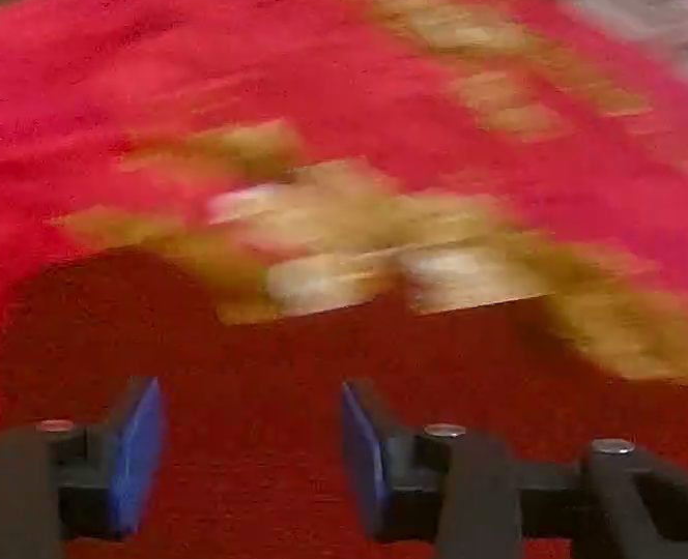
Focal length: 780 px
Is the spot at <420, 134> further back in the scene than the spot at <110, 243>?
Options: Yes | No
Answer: Yes
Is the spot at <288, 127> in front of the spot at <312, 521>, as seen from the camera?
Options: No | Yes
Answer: No
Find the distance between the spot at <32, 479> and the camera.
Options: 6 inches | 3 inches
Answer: 3 inches
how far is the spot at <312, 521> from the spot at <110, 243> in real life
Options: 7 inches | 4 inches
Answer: 7 inches
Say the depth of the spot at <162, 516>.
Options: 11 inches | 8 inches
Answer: 11 inches
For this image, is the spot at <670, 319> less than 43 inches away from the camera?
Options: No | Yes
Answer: Yes
